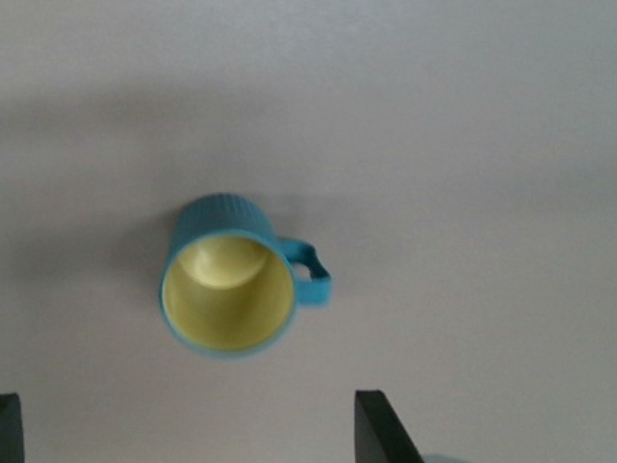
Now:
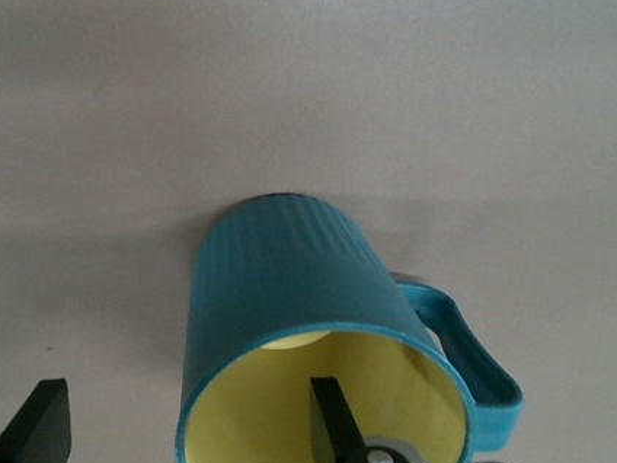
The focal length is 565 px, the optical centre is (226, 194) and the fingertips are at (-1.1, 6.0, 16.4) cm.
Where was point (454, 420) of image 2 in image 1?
[289, 283]
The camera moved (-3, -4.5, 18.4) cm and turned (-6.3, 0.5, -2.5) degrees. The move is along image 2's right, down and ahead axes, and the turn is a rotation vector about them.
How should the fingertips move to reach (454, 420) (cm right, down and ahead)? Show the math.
Same point in image 1: (289, 283)
Lens distortion: small
With the camera's turn undone = (289, 283) rotated by (6.3, -0.5, 2.5) degrees = (281, 223)
Parallax in y = 223 − 420 = -197 px
Pixels from centre = 223 − 194 = 29 px
Depth = (focal length × move down − pixels from centre × move ahead) / parallax = (565 × (-4.5) − 29 × 18.4) / (-197) = (-2542.5 − 533.6) / (-197) = -3076.1 / (-197) = 15.6 cm
Right of the camera = (x − centre x) × depth / focal length = (454 − 226) × 15.6 / 565 = 6.3 cm
Down from the camera = (y − centre y) × depth / focal length = (420 − 194) × 15.6 / 565 = 6.2 cm
Offset = (right, down, depth) − fingertips = (6.3, 6.2, 15.6) − (-1.1, 6.0, 16.4) = (7.4, 0.2, -0.8) cm
Would the fingertips close on that exact spot? no
